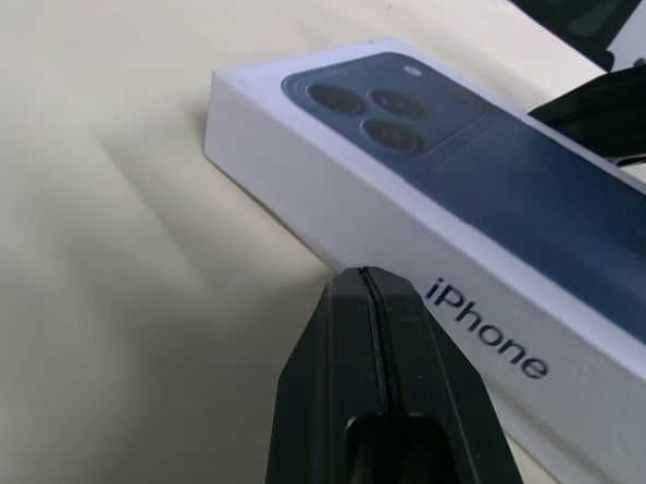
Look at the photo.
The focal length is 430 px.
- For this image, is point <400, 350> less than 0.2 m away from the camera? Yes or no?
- Yes.
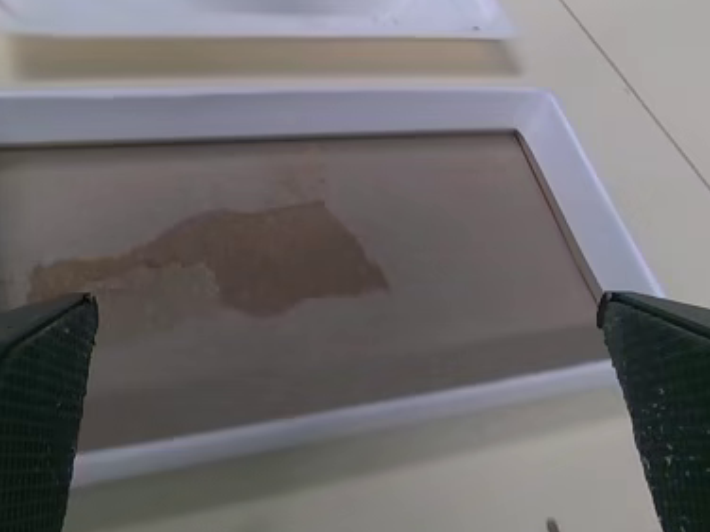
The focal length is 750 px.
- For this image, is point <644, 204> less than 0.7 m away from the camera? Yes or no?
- Yes.
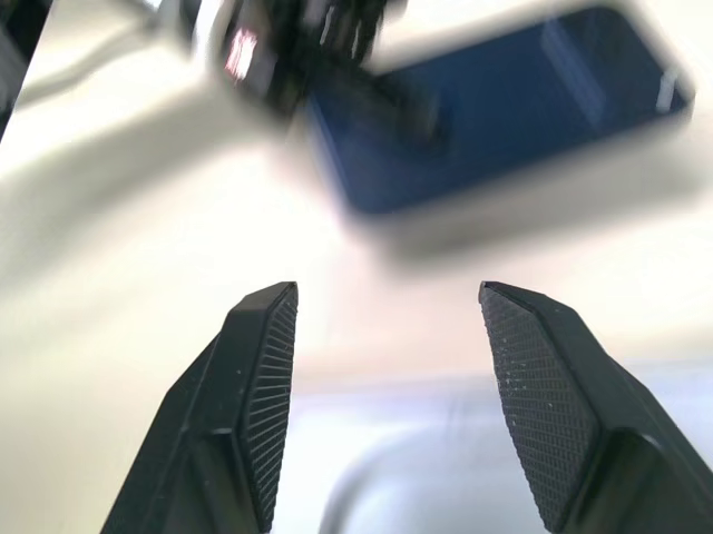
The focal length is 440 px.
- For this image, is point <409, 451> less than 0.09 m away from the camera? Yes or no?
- No.
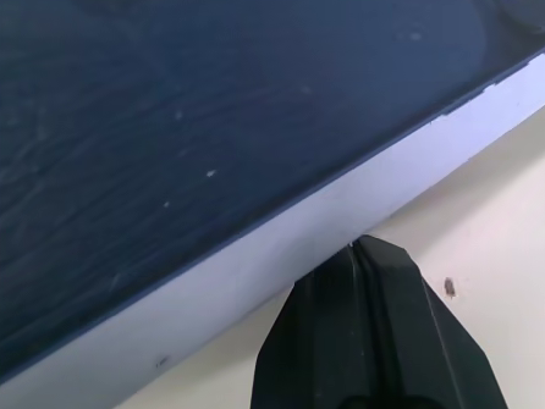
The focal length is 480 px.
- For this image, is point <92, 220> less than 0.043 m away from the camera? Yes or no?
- No.
